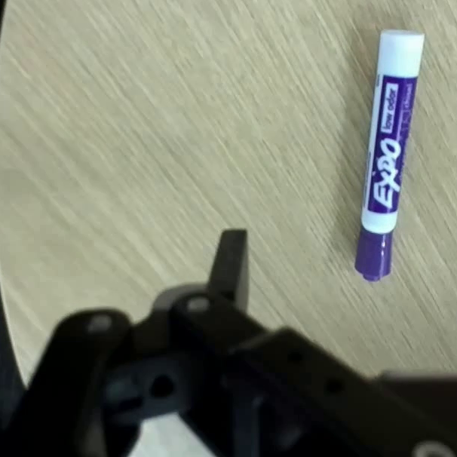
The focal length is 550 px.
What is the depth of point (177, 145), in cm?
26.5
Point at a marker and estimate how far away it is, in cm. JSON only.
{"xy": [403, 43], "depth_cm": 23.8}
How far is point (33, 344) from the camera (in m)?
0.29
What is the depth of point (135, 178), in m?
0.27
